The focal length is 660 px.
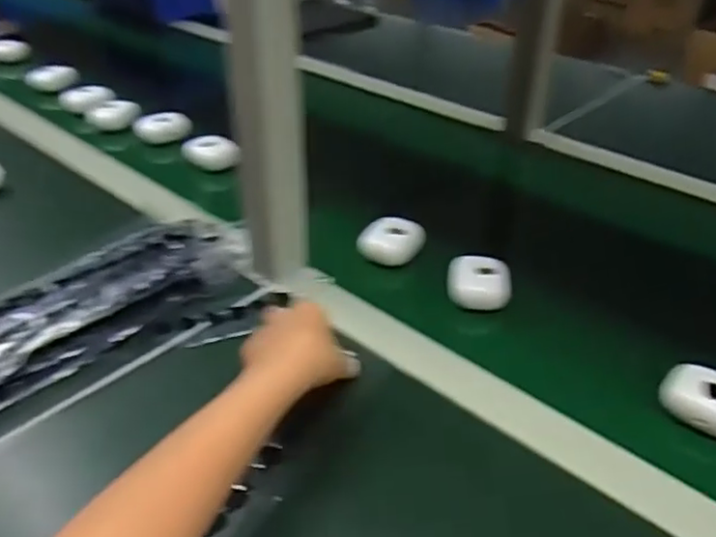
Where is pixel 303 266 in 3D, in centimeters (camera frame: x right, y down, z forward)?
(-4.9, -0.2, 59.5)

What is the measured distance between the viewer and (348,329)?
1.712 feet

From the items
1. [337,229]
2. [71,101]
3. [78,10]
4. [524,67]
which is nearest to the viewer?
[337,229]

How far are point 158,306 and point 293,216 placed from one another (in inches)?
5.27

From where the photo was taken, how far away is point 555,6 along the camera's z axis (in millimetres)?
762

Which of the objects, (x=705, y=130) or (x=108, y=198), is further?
(x=705, y=130)

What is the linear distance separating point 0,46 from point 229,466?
40.44 inches

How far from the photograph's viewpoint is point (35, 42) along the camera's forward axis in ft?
4.459

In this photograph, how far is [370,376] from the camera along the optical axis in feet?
1.592

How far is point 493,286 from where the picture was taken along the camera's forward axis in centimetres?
56.0

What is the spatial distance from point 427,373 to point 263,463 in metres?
0.139

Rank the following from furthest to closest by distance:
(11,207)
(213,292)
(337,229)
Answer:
(11,207) → (337,229) → (213,292)

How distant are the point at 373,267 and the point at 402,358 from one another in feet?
0.468

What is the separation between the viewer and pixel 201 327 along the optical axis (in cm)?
54.2

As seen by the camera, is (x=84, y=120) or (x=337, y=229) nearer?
(x=337, y=229)

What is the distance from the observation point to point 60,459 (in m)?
0.585

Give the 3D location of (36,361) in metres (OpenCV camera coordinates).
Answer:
(-0.237, 0.069, 0.485)

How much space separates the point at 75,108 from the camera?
2.933 ft

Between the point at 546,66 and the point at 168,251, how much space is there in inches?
20.32

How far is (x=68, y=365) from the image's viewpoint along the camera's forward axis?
49.1cm

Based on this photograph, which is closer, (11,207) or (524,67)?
(11,207)

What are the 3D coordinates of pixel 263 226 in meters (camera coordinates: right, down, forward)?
(-0.079, -0.035, 0.550)

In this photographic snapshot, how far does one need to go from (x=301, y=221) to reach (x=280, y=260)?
3.8 cm
